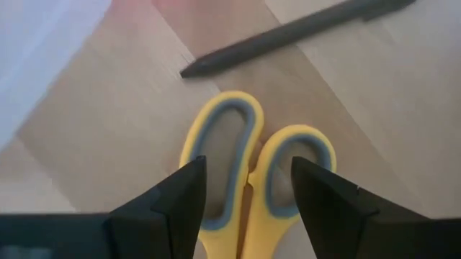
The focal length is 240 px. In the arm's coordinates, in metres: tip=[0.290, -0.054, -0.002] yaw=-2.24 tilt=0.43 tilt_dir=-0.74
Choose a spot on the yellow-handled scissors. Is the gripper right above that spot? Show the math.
Yellow-handled scissors: at (271, 218)
Where the gripper would land: (250, 167)
Gap right in the image ~ 0.010 m
Gap up in the image ~ -0.024 m
Image right, in the arm's axes = (cos(yaw), sin(yaw)) = (cos(-2.24), sin(-2.24)) = (-0.620, -0.784)
Image up, in the arm's axes = (-sin(yaw), cos(yaw)) = (0.784, -0.620)
Move = gap right * image right + gap up * image up = 0.010 * (-0.620, -0.784) + (-0.024) * (0.784, -0.620) = (-0.025, 0.007) m
New position = tip + move = (0.290, -0.054) + (-0.025, 0.007) = (0.265, -0.047) m
Length of the move = sqrt((-0.025)**2 + 0.007**2) = 0.026 m
Lined up (within 0.02 m)? 0.026 >= 0.02, so no
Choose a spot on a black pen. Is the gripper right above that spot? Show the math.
Black pen: at (253, 47)
Where the gripper would land: (250, 167)
Gap right in the image ~ 0.002 m
Gap up in the image ~ 0.062 m
Image right, in the arm's axes = (cos(yaw), sin(yaw)) = (cos(-2.24), sin(-2.24)) = (-0.620, -0.784)
Image up, in the arm's axes = (-sin(yaw), cos(yaw)) = (0.784, -0.620)
Move = gap right * image right + gap up * image up = 0.002 * (-0.620, -0.784) + 0.062 * (0.784, -0.620) = (0.047, -0.040) m
New position = tip + move = (0.290, -0.054) + (0.047, -0.040) = (0.337, -0.094) m
Length of the move = sqrt(0.047**2 + (-0.040)**2) = 0.062 m
Lined up (within 0.02 m)? 0.062 >= 0.02, so no
